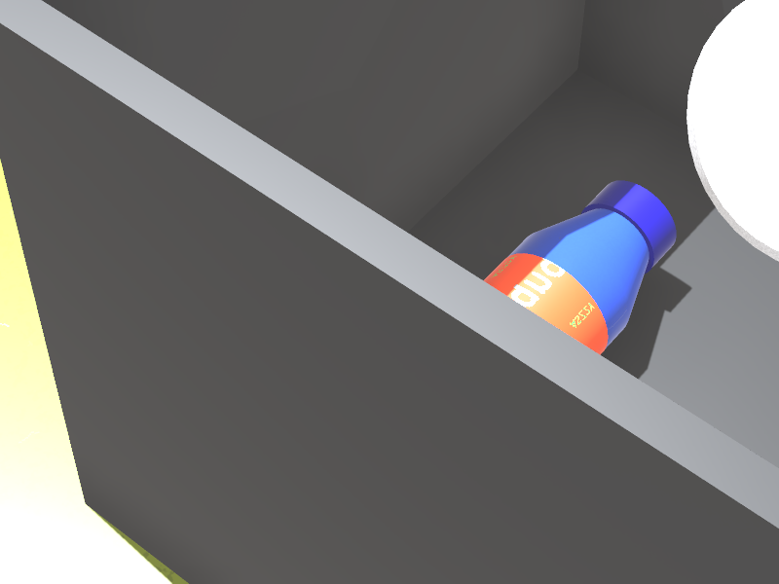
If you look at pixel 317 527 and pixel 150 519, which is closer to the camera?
pixel 317 527

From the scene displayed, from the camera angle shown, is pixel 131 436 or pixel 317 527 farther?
pixel 131 436

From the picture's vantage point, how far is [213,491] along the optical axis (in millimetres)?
518

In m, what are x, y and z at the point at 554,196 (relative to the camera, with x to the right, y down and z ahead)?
(0.058, -0.034, 0.672)

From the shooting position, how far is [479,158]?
0.679 m

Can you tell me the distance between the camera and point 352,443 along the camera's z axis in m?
0.439

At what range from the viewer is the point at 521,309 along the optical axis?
372 millimetres

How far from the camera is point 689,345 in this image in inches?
24.93

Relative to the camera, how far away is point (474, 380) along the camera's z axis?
0.381 metres

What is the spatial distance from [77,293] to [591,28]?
0.269 meters

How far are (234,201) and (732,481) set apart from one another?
0.398ft

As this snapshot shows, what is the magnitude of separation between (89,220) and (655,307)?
248 mm

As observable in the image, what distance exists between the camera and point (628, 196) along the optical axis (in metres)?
0.624

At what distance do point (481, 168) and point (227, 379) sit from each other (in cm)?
23.8

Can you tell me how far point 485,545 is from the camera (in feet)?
1.401

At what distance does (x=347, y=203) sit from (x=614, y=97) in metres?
0.330

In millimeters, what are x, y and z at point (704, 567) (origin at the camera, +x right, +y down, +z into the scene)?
(61, 54, 369)

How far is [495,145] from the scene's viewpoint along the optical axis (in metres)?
0.685

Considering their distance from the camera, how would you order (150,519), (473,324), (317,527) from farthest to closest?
1. (150,519)
2. (317,527)
3. (473,324)

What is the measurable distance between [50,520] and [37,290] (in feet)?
0.374

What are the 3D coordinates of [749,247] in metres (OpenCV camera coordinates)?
(0.125, -0.015, 0.658)

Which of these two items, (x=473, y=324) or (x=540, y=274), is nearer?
(x=473, y=324)

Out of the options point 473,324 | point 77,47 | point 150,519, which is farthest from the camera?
point 150,519
